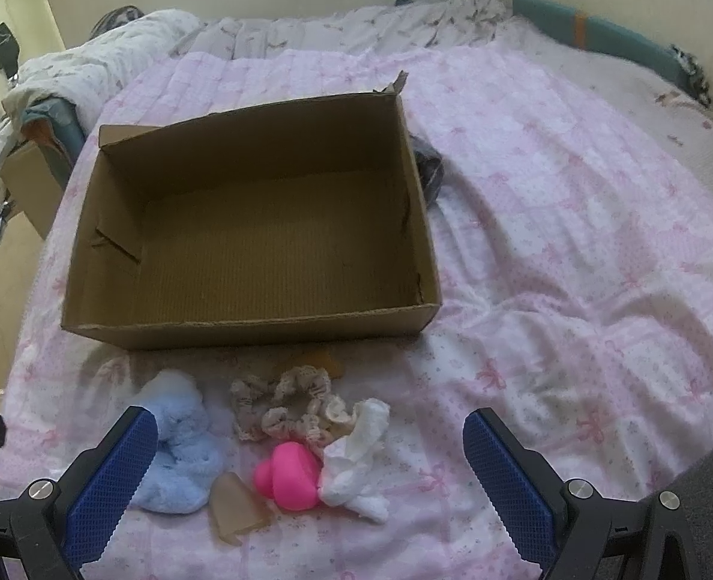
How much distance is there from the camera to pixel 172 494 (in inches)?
7.64

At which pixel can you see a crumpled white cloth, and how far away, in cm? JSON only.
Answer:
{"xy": [356, 457], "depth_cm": 19.6}

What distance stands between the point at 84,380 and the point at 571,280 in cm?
47.1

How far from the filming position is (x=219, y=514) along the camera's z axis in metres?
0.196

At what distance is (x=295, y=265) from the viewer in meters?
0.333

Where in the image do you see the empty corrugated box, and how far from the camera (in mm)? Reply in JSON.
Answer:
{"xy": [251, 328], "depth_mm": 226}

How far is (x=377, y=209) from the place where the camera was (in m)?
0.352

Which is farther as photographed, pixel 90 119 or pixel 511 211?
pixel 90 119

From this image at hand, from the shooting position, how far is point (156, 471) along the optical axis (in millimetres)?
203

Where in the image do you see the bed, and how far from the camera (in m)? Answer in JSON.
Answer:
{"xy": [585, 250], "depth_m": 0.328}

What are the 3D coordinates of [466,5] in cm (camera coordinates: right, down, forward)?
(50.9, -120.2, 117.5)

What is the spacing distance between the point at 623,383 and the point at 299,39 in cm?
112.3

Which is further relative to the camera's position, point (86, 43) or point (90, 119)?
point (86, 43)

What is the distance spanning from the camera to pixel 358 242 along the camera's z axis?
34.0 centimetres

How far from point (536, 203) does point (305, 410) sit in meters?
0.333

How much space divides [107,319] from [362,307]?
0.232 metres

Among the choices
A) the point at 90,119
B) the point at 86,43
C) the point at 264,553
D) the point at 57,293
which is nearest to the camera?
the point at 264,553

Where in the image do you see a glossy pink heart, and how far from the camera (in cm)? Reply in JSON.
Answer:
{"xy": [288, 476], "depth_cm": 19.2}

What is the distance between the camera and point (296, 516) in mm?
202

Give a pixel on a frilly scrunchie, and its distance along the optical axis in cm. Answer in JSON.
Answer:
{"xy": [284, 405], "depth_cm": 24.3}

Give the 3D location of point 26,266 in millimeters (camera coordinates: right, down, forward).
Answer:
(-1510, -131, 1194)

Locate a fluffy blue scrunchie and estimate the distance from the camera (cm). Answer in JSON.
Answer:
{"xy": [180, 460], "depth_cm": 21.5}

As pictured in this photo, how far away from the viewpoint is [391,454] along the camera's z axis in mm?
230
